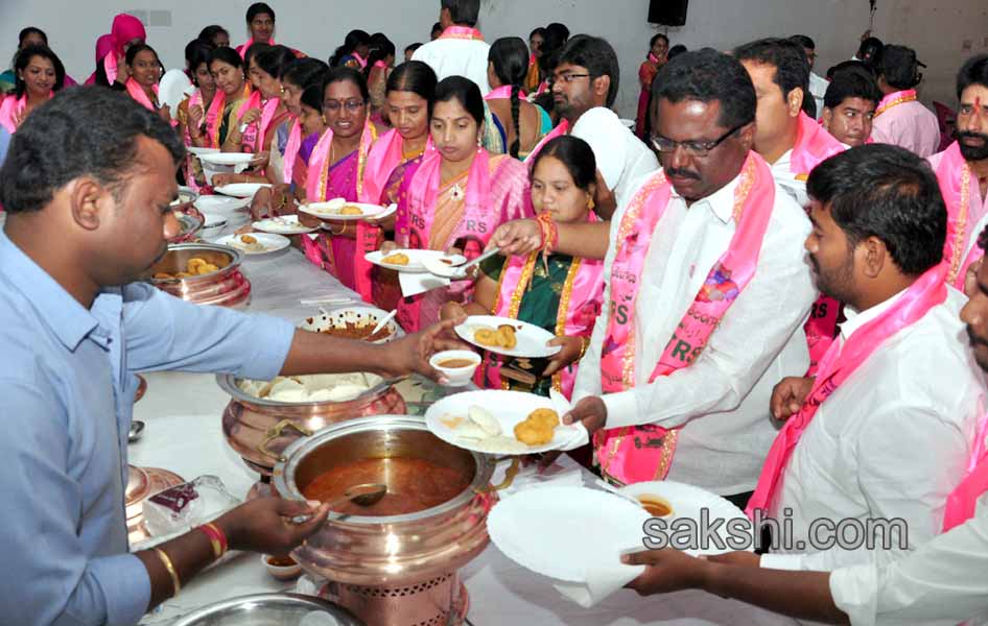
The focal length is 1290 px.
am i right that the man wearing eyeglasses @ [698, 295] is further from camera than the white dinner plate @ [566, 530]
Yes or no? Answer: Yes
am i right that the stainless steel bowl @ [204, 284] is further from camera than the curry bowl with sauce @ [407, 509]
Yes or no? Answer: Yes
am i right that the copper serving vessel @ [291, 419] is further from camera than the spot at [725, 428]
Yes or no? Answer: No
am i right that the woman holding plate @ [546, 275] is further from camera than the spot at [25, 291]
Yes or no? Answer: Yes
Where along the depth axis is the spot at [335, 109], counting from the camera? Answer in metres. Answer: 4.10
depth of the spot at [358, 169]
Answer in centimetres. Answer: 413
